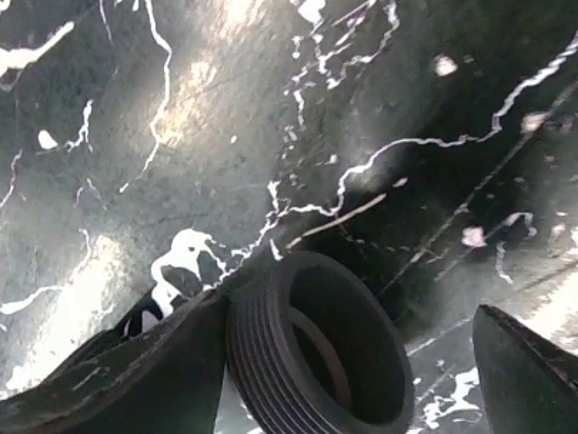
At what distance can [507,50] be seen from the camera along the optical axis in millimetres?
134

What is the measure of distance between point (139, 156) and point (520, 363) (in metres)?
0.13

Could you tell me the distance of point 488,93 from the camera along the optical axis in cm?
13.9

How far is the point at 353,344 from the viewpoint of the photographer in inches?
6.21

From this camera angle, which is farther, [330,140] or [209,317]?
[330,140]

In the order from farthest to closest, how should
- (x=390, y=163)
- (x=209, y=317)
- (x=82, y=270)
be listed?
(x=82, y=270) → (x=390, y=163) → (x=209, y=317)

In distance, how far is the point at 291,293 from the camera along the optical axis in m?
0.15

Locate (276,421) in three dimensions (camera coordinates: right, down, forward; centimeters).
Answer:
(-0.3, 4.7, 12.7)

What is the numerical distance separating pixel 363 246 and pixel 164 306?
77 millimetres

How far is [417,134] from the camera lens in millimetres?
149

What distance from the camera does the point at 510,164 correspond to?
0.14 m

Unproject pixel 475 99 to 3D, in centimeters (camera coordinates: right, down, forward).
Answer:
(4.8, -3.0, 14.1)

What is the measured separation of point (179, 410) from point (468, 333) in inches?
3.86

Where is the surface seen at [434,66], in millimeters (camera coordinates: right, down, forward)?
(37, -39, 141)

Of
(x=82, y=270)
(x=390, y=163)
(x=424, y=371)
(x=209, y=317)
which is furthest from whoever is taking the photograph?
(x=82, y=270)

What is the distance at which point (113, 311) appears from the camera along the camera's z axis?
209mm

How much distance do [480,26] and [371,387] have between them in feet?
0.32

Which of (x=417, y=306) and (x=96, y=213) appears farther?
(x=96, y=213)

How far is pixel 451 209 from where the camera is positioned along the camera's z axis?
15.4 centimetres

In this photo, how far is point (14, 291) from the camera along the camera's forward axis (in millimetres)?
219

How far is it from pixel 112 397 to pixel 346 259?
0.10m

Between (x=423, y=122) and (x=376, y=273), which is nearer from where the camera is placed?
(x=423, y=122)

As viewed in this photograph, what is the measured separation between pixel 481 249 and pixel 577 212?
0.092ft
